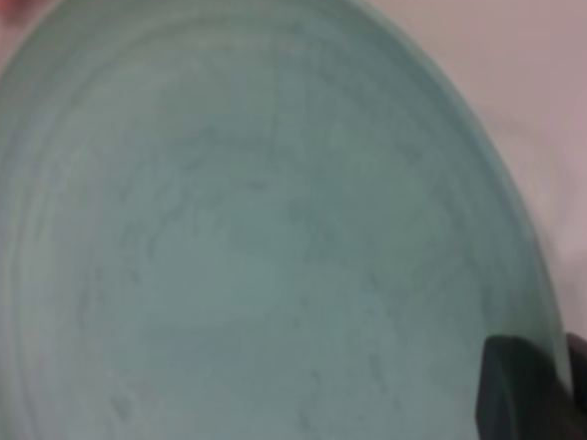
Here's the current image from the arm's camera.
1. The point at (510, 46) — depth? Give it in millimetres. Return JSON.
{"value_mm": 231}
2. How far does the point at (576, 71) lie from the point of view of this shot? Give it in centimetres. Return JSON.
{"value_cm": 22.2}
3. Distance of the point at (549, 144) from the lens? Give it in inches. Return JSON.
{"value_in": 8.8}
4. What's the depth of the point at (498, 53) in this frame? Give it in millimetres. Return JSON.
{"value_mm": 232}
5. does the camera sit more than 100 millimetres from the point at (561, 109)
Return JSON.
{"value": true}
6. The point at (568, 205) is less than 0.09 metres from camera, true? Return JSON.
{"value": false}
